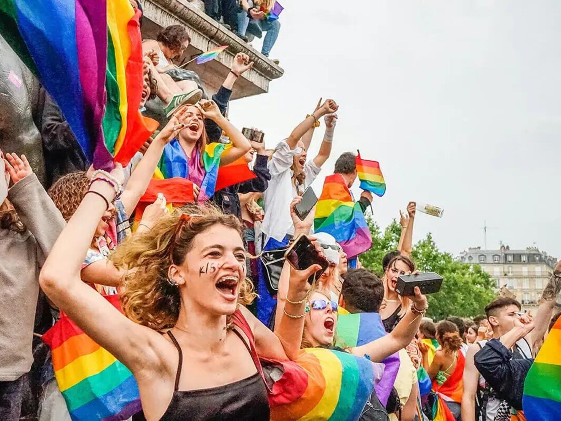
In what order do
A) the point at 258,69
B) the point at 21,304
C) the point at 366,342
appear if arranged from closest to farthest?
the point at 21,304 < the point at 366,342 < the point at 258,69

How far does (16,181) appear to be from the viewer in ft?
9.78

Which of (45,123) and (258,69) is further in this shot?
(258,69)

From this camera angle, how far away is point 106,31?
3.17 metres

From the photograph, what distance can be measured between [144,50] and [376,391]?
333 centimetres

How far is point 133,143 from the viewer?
10.4ft

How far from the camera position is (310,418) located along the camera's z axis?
2.92 m

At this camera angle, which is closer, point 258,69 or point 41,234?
point 41,234

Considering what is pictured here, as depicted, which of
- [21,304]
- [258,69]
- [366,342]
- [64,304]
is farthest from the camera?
[258,69]

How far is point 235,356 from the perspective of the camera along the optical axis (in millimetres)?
2602

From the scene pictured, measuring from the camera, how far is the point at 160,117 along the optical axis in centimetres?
561

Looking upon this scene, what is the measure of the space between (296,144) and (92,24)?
3403 mm

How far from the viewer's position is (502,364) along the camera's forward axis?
16.2 feet

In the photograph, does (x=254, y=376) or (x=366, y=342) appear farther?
(x=366, y=342)

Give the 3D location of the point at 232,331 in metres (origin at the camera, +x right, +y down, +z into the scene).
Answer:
(-0.20, 0.49, 2.74)

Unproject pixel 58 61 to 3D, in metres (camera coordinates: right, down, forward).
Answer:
(-1.02, -0.68, 3.06)

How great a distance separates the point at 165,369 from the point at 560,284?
14.6ft

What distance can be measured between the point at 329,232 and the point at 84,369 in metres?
4.37

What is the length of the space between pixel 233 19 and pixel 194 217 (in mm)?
5417

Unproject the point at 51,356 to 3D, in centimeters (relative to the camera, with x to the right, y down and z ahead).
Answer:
(-110, 70, 320)

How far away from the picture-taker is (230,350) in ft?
8.59

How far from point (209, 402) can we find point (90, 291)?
567 millimetres

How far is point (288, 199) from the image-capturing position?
622cm
